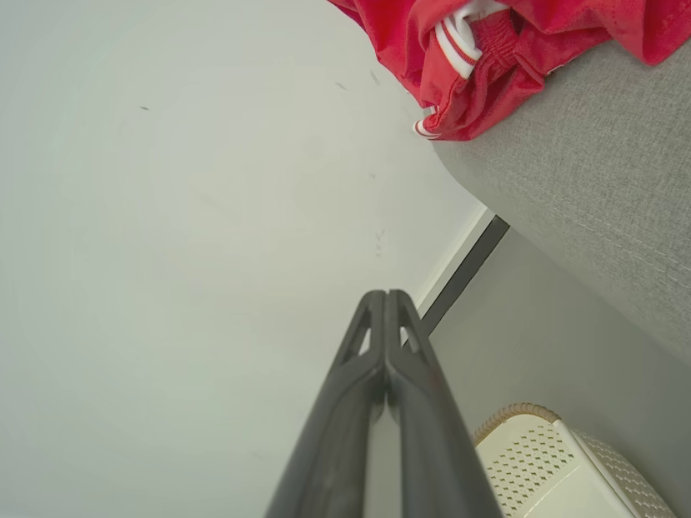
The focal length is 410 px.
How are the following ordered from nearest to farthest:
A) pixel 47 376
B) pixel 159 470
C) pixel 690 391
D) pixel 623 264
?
pixel 623 264
pixel 690 391
pixel 47 376
pixel 159 470

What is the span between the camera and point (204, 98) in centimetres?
56.9

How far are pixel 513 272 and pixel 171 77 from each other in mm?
575

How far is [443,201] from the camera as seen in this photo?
663mm

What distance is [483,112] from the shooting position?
281 mm

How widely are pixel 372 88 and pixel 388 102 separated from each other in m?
0.028

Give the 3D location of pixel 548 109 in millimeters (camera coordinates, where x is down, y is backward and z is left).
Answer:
(-90, -232, -120)

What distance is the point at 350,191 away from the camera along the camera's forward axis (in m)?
0.644

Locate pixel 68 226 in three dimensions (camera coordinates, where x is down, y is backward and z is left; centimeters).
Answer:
(-4.5, -63.0, 39.4)

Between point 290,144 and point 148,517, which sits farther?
point 148,517

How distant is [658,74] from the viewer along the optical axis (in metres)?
0.163

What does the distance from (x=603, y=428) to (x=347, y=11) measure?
0.513m

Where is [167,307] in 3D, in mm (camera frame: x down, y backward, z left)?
(83, -709, 294)

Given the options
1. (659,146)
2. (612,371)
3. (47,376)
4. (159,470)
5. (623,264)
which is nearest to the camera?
(659,146)

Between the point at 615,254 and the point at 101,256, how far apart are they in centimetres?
68.7

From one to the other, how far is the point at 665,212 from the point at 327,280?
1.922ft

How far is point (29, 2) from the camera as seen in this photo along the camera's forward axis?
0.502m

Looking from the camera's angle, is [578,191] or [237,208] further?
[237,208]

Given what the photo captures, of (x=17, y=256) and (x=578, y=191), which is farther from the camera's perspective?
(x=17, y=256)

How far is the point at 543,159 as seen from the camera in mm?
235

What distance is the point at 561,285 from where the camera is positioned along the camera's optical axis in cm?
56.1

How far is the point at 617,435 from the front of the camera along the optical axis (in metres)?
0.412

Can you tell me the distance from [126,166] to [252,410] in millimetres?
508
